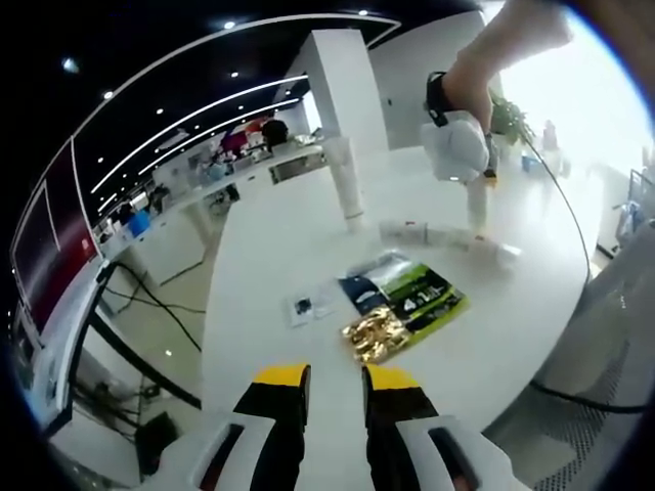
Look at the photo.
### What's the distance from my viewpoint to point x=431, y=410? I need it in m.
0.065 m.

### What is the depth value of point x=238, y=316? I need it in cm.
30.6 cm.

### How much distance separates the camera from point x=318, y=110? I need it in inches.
97.9 in.

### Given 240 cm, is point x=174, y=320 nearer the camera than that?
Yes.

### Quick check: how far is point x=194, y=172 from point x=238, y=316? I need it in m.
5.492 m.

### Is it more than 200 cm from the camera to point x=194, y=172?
Yes.

